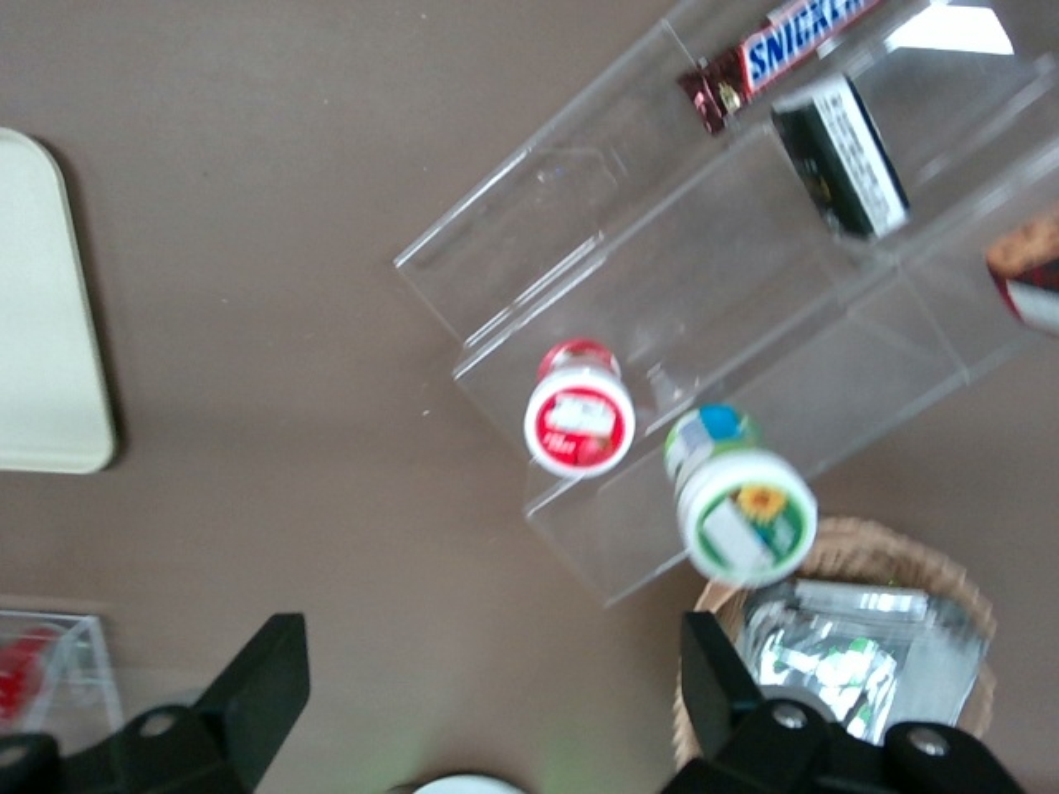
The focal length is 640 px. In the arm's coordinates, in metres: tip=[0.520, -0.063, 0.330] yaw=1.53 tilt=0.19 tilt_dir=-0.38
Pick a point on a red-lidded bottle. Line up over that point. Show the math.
Red-lidded bottle: pixel (578, 416)
Going straight down, the gripper lands at: (540, 401)
Offset right in the image ≈ 0.018 m
Offset up in the image ≈ -0.007 m
Image right, in the arm's axes = (cos(yaw), sin(yaw)) = (cos(1.53), sin(1.53)) = (0.041, 0.999)
Image up, in the arm's axes = (-sin(yaw), cos(yaw)) = (-0.999, 0.041)
Move = offset right × image right + offset up × image up = 0.018 × (0.041, 0.999) + (-0.007) × (-0.999, 0.041) = (0.008, 0.018) m
Target = tip + move = (0.520, -0.063) + (0.008, 0.018) = (0.528, -0.045) m
Length of the move = √(0.008² + 0.018²) = 0.01970 m
Lined up before the move (within 0.02 m)? 0.01970 < 0.02, so yes
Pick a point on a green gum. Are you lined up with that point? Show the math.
Green gum: pixel (745, 505)
Going straight down, the gripper lands at: (540, 401)
Offset right in the image ≈ 0.087 m
Offset up in the image ≈ -0.024 m
Image right, in the arm's axes = (cos(yaw), sin(yaw)) = (cos(1.53), sin(1.53)) = (0.041, 0.999)
Image up, in the arm's axes = (-sin(yaw), cos(yaw)) = (-0.999, 0.041)
Move = offset right × image right + offset up × image up = 0.087 × (0.041, 0.999) + (-0.024) × (-0.999, 0.041) = (0.028, 0.086) m
Target = tip + move = (0.520, -0.063) + (0.028, 0.086) = (0.548, 0.023) m
Length of the move = √(0.028² + 0.086²) = 0.090 m
Lined up (within 0.02 m)? 0.090 ≥ 0.02, so no
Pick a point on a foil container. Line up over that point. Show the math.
Foil container: pixel (861, 654)
Going straight down, the gripper lands at: (540, 401)
Offset right in the image ≈ 0.231 m
Offset up in the image ≈ -0.236 m
Image right, in the arm's axes = (cos(yaw), sin(yaw)) = (cos(1.53), sin(1.53)) = (0.041, 0.999)
Image up, in the arm's axes = (-sin(yaw), cos(yaw)) = (-0.999, 0.041)
Move = offset right × image right + offset up × image up = 0.231 × (0.041, 0.999) + (-0.236) × (-0.999, 0.041) = (0.245, 0.221) m
Target = tip + move = (0.520, -0.063) + (0.245, 0.221) = (0.765, 0.158) m
Length of the move = √(0.245² + 0.221²) = 0.330 m
Lined up before the move (within 0.02 m)? 0.330 ≥ 0.02, so no
